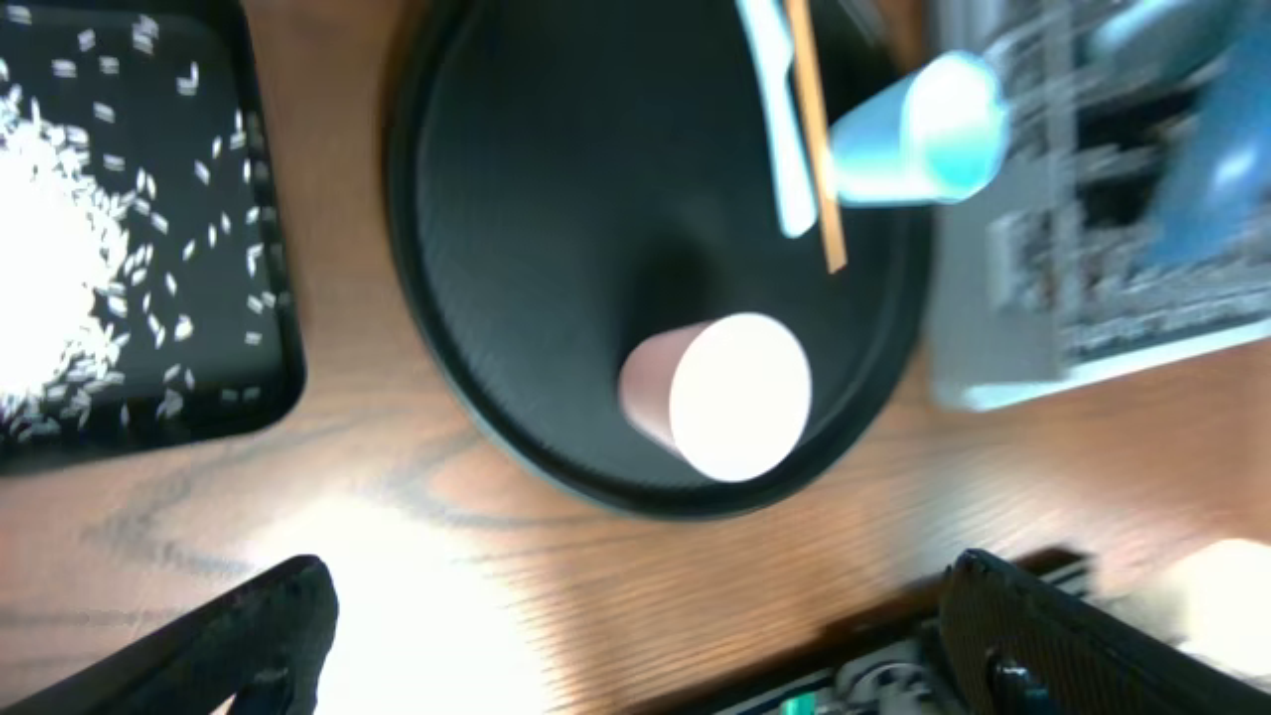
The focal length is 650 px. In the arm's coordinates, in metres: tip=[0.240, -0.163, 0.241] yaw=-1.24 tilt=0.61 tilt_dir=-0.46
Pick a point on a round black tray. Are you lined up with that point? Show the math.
Round black tray: pixel (584, 207)
Going straight down, the gripper lands at: (411, 404)
Gap right in the picture ~ 0.090 m
Gap up in the picture ~ 0.105 m
Picture right, in the arm's axes = (cos(yaw), sin(yaw)) = (cos(-1.24), sin(-1.24)) = (0.325, -0.946)
Picture up, in the arm's axes = (-sin(yaw), cos(yaw)) = (0.946, 0.325)
Move = gap right * picture right + gap up * picture up = 0.090 * (0.325, -0.946) + 0.105 * (0.946, 0.325) = (0.129, -0.051) m
Goal = tip + move = (0.240, -0.163) + (0.129, -0.051) = (0.369, -0.214) m
Distance to move = sqrt(0.129**2 + (-0.051)**2) = 0.139 m
Lined up (within 0.02 m)? 0.139 >= 0.02, so no
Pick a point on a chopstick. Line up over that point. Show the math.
Chopstick: pixel (827, 237)
Going straight down, the gripper lands at: (411, 404)
Gap right in the picture ~ 0.259 m
Gap up in the picture ~ 0.101 m
Picture right, in the arm's axes = (cos(yaw), sin(yaw)) = (cos(-1.24), sin(-1.24)) = (0.325, -0.946)
Picture up, in the arm's axes = (-sin(yaw), cos(yaw)) = (0.946, 0.325)
Move = gap right * picture right + gap up * picture up = 0.259 * (0.325, -0.946) + 0.101 * (0.946, 0.325) = (0.180, -0.212) m
Goal = tip + move = (0.240, -0.163) + (0.180, -0.212) = (0.420, -0.375) m
Distance to move = sqrt(0.180**2 + (-0.212)**2) = 0.278 m
Lined up to begin with (within 0.02 m)? 0.278 >= 0.02, so no
